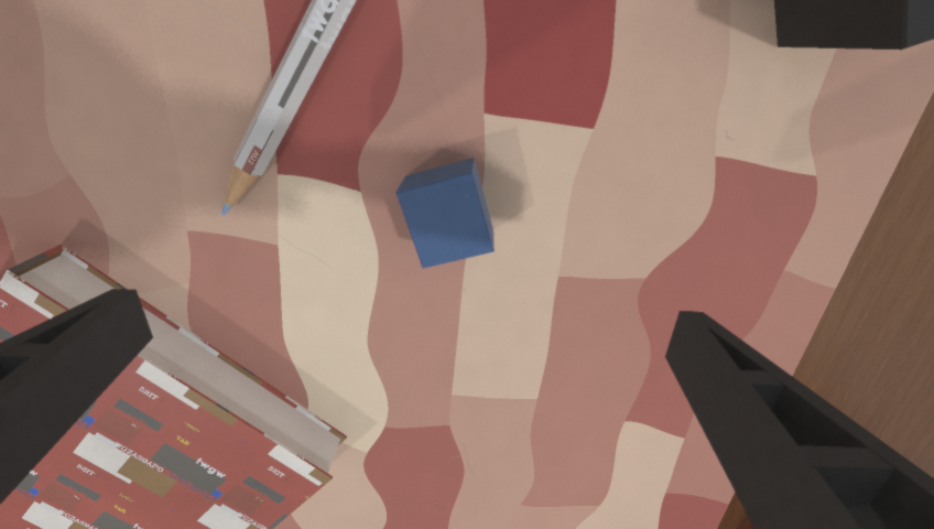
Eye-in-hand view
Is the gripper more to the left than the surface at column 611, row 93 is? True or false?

True.

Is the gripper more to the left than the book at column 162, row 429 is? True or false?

False.

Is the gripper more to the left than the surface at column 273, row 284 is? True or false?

False.

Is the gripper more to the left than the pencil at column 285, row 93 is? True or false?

False.

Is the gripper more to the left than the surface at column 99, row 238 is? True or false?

False.

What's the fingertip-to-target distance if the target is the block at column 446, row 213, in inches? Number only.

1.6

